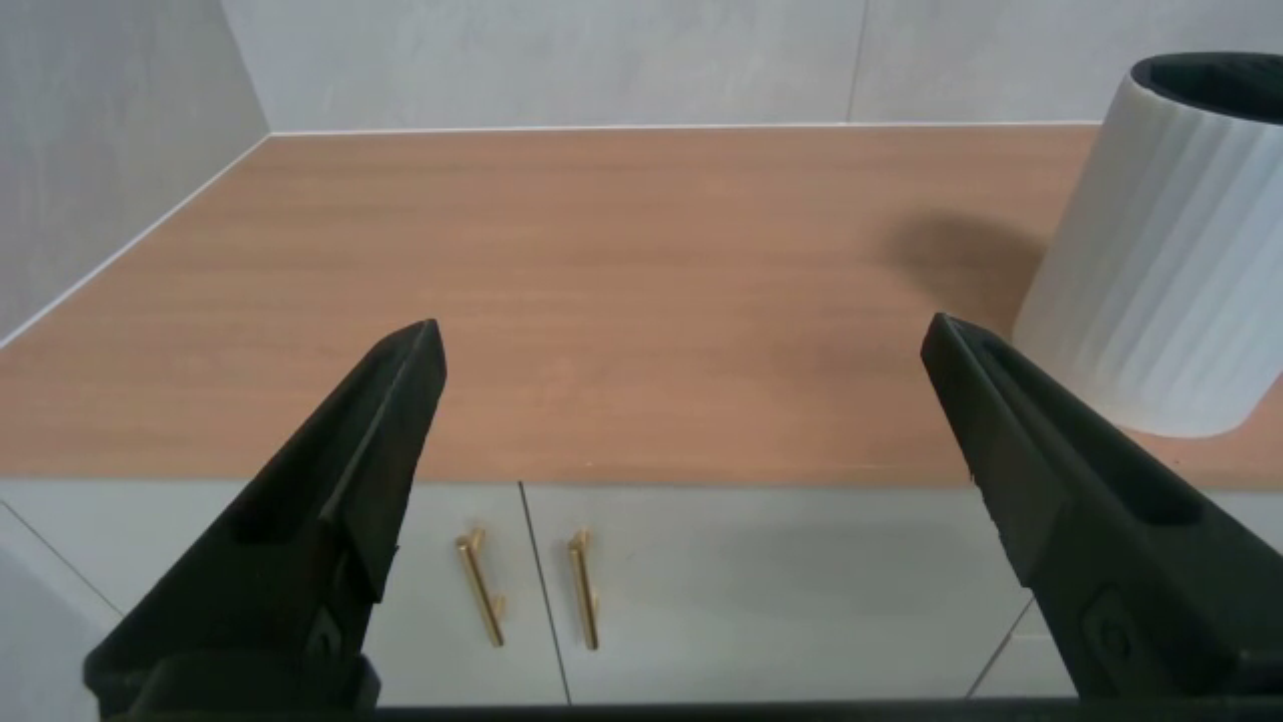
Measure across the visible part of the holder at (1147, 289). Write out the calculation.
Actual size: about 22.5 cm
Endpoints: (1147, 59), (1147, 432)
Size in pixels = 432 - 59 = 373 px
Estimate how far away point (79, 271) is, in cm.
62.4
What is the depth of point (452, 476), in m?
0.41
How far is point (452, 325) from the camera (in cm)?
52.6
